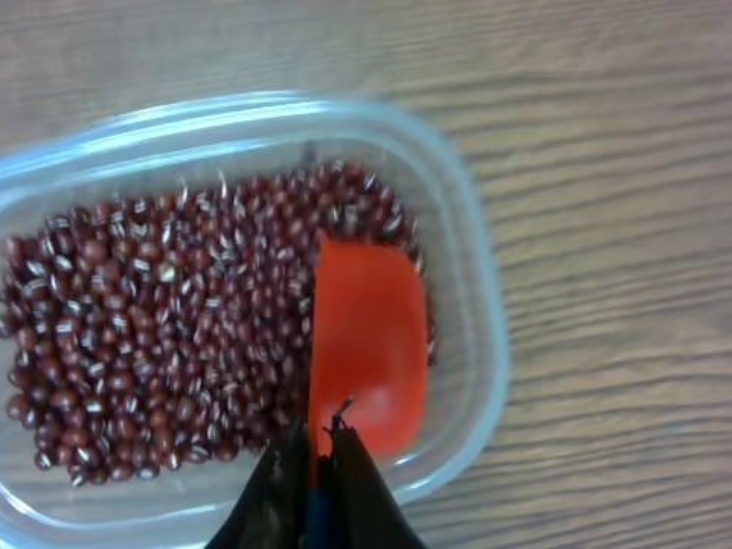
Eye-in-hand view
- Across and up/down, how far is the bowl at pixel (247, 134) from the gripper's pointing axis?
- left by 3.5 centimetres / up by 3.8 centimetres
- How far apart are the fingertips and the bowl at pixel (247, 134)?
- 14.6 centimetres
